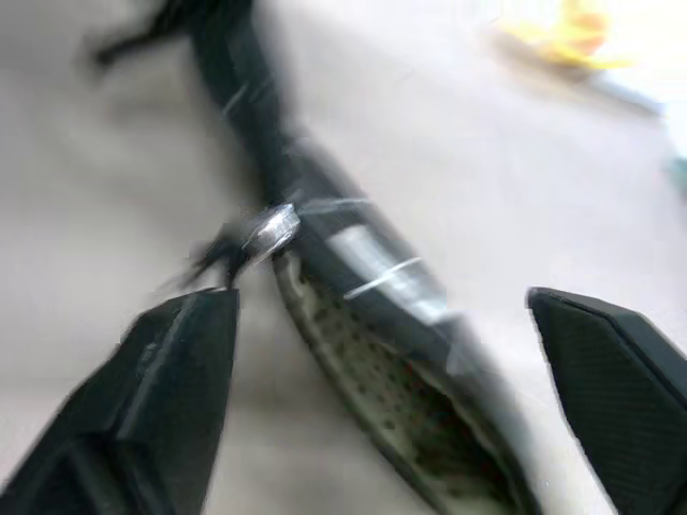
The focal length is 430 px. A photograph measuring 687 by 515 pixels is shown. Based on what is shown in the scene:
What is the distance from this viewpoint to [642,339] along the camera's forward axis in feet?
0.226

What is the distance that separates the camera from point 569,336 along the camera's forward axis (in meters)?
0.086

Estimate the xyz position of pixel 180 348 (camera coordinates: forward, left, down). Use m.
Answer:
(0.068, 0.025, 0.015)

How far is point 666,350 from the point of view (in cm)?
6.7

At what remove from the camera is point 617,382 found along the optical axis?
0.231 feet

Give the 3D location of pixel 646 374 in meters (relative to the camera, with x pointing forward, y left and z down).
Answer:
(0.064, -0.047, 0.018)

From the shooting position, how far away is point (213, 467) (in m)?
0.079

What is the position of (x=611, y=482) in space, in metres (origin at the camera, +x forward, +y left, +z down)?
(0.073, -0.047, 0.039)

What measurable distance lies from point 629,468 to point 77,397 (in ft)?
0.281

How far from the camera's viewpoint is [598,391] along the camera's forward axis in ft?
0.248

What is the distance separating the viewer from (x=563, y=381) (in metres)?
0.089

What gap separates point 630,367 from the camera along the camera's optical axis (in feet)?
0.219

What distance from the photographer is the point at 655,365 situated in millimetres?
64
